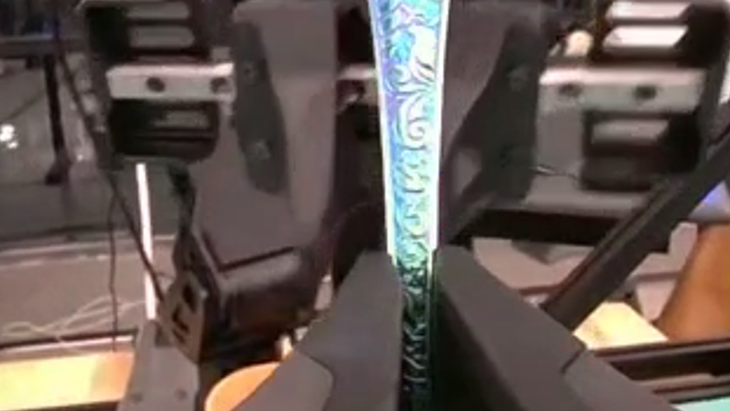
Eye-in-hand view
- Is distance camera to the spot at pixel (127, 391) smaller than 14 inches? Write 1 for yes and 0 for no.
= 0
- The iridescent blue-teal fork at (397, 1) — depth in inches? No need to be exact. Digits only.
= 4
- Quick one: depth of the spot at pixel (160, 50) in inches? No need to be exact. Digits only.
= 9
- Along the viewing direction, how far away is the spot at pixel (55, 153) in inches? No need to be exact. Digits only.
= 136
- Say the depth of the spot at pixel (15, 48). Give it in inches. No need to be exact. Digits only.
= 119
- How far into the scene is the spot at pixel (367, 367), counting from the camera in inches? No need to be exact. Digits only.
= 3
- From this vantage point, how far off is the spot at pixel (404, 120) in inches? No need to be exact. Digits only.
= 4
